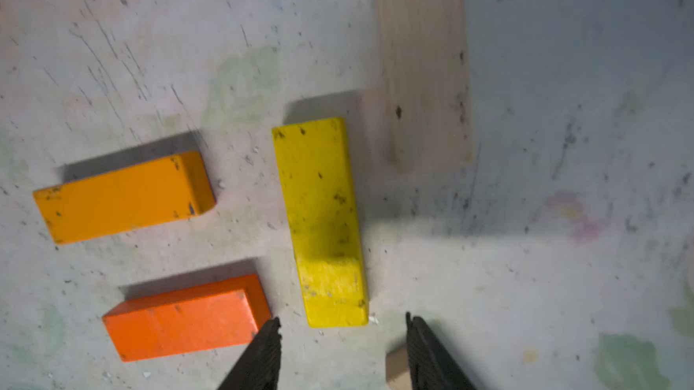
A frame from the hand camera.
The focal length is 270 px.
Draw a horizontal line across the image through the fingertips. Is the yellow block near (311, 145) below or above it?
Above.
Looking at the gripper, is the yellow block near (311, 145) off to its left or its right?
Left.
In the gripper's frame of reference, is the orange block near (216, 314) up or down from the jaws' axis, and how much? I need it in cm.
3 centimetres down.
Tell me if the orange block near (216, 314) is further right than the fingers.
Nope.
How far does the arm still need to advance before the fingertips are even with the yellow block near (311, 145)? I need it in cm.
~4 centimetres.
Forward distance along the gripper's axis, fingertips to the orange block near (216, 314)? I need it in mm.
~28 millimetres.
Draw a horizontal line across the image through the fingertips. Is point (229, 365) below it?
Yep.
